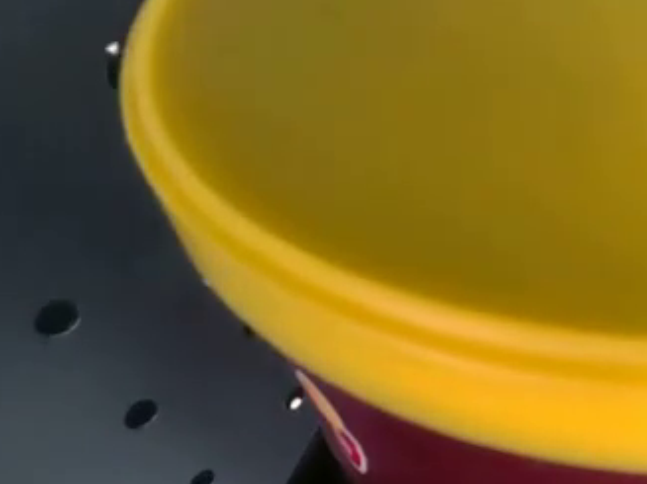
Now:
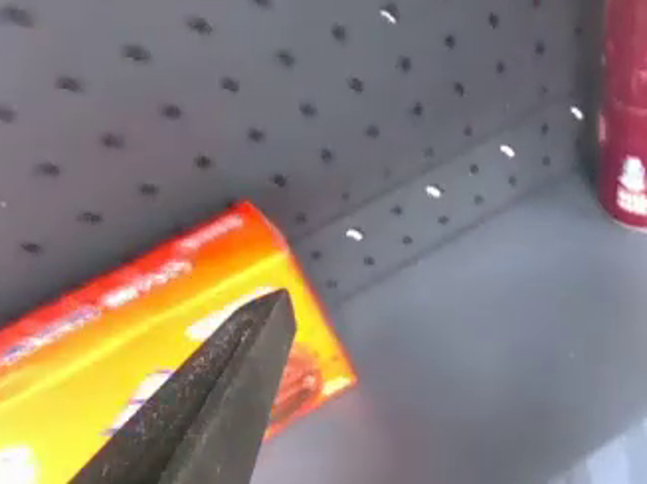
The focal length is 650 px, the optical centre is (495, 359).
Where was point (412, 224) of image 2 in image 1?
out of view
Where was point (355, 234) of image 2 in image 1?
out of view
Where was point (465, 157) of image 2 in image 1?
out of view
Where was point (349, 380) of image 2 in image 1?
out of view
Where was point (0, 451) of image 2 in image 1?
out of view
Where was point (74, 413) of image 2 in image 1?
out of view
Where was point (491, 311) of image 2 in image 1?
out of view
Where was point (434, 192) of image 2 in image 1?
out of view
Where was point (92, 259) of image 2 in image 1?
out of view
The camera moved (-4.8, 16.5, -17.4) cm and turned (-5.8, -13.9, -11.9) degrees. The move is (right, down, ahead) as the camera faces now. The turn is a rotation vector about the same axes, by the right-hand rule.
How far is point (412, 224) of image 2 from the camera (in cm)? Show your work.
Match in image 1: out of view, so can't triangulate
Estimated depth ≈ 34.4 cm
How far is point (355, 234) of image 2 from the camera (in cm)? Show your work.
Match in image 1: out of view, so can't triangulate
Estimated depth ≈ 32.6 cm
